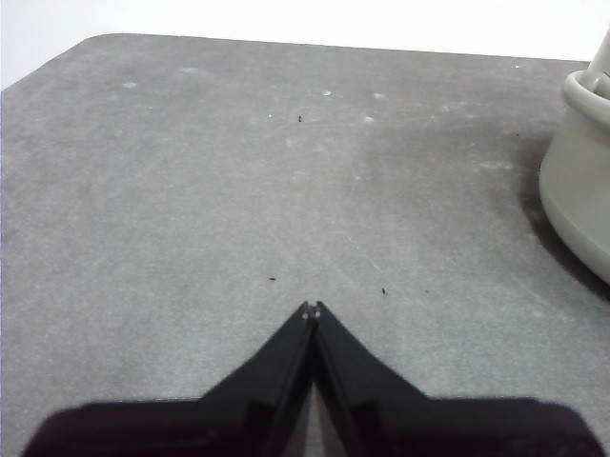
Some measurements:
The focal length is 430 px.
Input: camera to the point at column 176, row 102 distance pls
Output: The point at column 176, row 102 has a depth from the camera of 48.4 cm.
Input: In the actual world, the point at column 176, row 102 is how far from the point at column 355, row 418?
Output: As the crow flies, the point at column 176, row 102 to the point at column 355, row 418 is 47.6 cm.
Input: Nearer to camera: the point at column 370, row 150, or the point at column 213, row 196?
Output: Of the point at column 370, row 150 and the point at column 213, row 196, the shallower in depth is the point at column 213, row 196.
Input: Depth-wise, the point at column 355, row 418 or the point at column 71, row 404: which comes first?
Output: Checking the point at column 355, row 418 against the point at column 71, row 404, the one with less depth is the point at column 355, row 418.
Input: Work out how far the point at column 524, row 309 is from the camera's viewpoint.
Output: The depth of the point at column 524, row 309 is 27.2 cm.
Input: Given 70 cm, is the point at column 155, row 246 nearer the camera than that? Return a boolean.
Output: true
